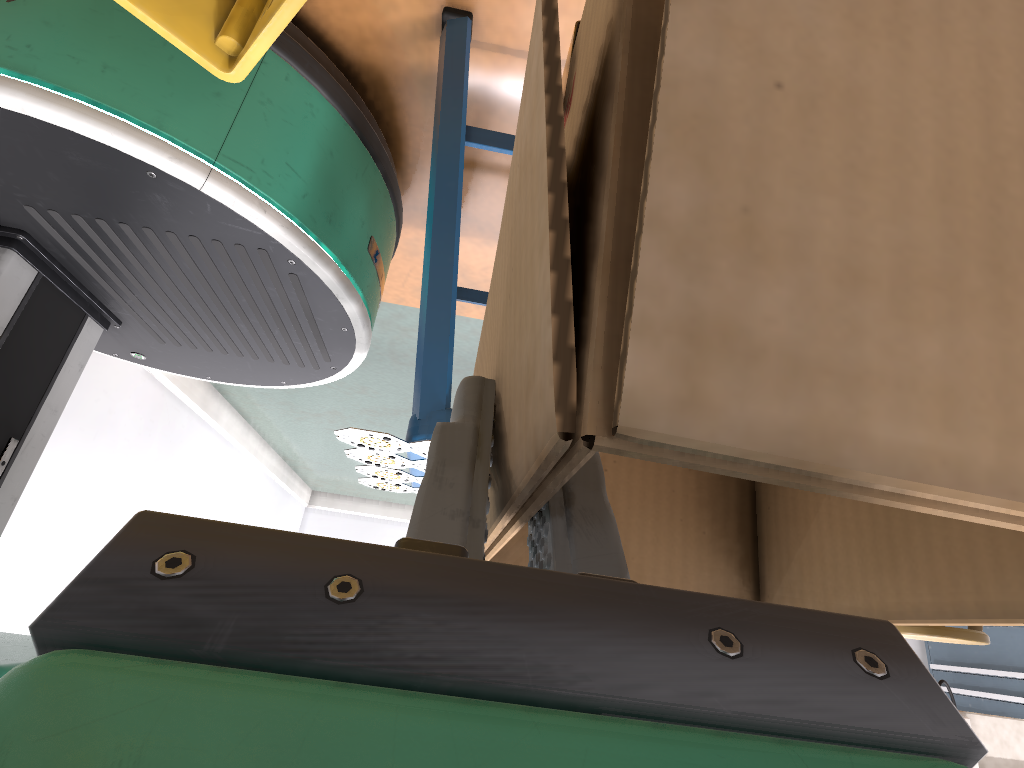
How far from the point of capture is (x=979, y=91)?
0.088 m

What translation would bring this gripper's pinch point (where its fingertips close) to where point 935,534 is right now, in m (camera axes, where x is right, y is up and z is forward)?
(0.142, -0.042, 0.017)

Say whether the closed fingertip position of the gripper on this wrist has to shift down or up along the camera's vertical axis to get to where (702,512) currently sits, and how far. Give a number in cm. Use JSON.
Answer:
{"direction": "down", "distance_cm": 5.9}

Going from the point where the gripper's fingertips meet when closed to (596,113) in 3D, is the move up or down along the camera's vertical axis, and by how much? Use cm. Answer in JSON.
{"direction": "up", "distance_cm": 6.7}

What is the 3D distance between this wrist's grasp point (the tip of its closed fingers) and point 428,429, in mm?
281

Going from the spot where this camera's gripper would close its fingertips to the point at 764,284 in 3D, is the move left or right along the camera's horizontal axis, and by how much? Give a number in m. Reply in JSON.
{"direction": "right", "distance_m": 0.035}

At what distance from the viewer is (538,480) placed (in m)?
0.092

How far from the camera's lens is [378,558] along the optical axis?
7.3 centimetres

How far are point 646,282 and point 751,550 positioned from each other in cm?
25.3

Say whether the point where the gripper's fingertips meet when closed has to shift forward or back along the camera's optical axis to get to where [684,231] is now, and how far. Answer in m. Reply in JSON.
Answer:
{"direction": "back", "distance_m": 0.090}

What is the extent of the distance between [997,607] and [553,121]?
18.4 centimetres

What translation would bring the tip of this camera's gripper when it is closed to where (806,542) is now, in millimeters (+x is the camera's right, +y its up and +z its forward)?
(133, -63, 79)

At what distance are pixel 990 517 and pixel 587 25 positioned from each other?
195 millimetres

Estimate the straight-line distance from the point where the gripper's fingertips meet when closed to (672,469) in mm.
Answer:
159

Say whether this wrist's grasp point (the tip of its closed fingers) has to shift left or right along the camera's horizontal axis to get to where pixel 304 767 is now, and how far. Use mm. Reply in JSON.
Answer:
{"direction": "left", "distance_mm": 19}

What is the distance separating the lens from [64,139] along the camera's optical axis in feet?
1.415

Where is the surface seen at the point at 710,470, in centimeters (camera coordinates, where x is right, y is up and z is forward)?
(2.6, -1.2, 7.2)

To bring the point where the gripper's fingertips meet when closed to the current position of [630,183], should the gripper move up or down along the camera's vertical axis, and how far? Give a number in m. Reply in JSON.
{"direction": "up", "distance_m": 0.041}

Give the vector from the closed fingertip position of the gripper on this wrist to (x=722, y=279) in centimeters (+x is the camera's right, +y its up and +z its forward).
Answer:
(2.9, 2.3, -9.1)

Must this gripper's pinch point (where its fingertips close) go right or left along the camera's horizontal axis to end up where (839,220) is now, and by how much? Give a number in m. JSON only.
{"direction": "right", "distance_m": 0.048}
